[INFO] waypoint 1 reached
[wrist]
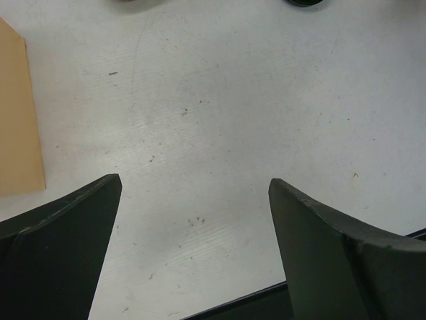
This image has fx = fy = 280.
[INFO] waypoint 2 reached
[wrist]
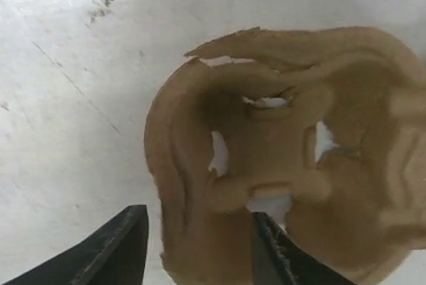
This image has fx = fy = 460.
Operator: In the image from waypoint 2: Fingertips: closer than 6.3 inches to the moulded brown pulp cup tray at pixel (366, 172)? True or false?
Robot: True
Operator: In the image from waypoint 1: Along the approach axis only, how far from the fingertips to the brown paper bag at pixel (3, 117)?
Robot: 5.3 inches
